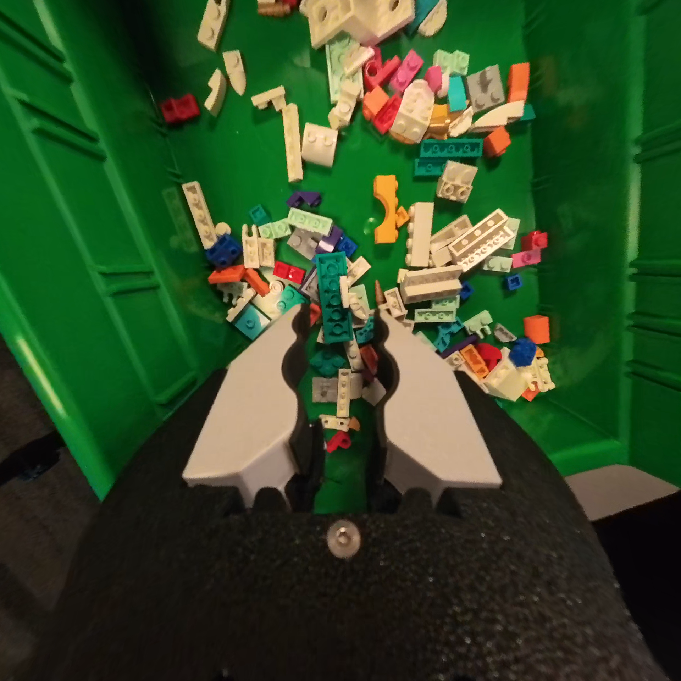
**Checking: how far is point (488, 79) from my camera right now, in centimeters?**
13.6

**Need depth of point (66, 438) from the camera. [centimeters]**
7.6

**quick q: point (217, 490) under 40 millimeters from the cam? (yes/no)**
no

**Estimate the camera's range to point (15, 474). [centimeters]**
37.7

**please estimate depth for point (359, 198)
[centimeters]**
15.4

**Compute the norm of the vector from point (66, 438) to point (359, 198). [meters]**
0.153

